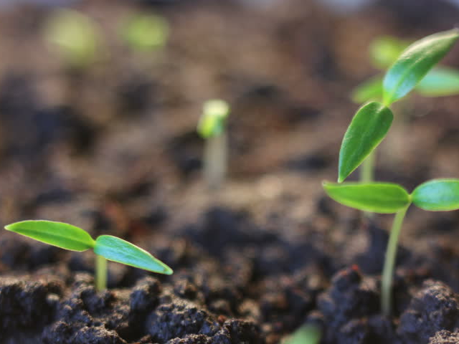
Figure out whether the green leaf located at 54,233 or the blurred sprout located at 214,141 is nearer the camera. The green leaf.
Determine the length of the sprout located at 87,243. 0.030 m.
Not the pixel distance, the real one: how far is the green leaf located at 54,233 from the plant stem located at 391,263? 0.062 m.
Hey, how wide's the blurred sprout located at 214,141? 0.006 m.
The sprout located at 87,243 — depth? 0.111 m.
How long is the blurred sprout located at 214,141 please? 0.024 m.
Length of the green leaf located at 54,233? 0.015 m.
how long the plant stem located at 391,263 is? 0.020 m.
